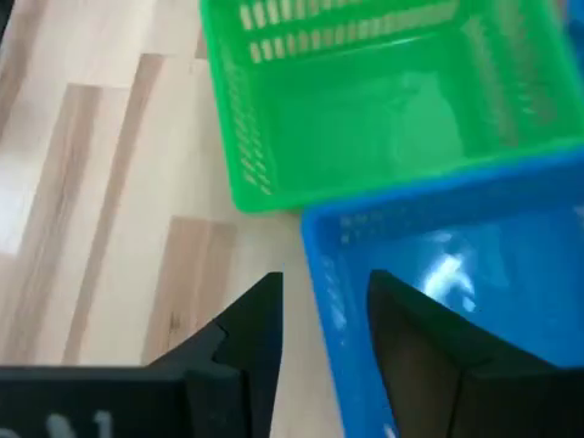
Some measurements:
Depth-wise, of the green basket at <394, 111> and the spot at pixel <269, 297>, the nearer is the spot at pixel <269, 297>.
The distance between the camera and the spot at pixel <15, 296> comes out to 23 centimeters.
The z-distance from the camera to the spot at pixel <382, 72> is 24 centimeters.
Looking at the spot at pixel <107, 20> and the spot at pixel <225, 269>, the one further back is the spot at pixel <107, 20>.
The distance between the lens and the spot at pixel <114, 181> is 24 centimeters.
From the viewpoint of this photo, the spot at pixel <481, 237> is 22 centimeters away.
The actual distance between the green basket at <394, 111> and the spot at pixel <481, 237> is close to 9 centimeters.
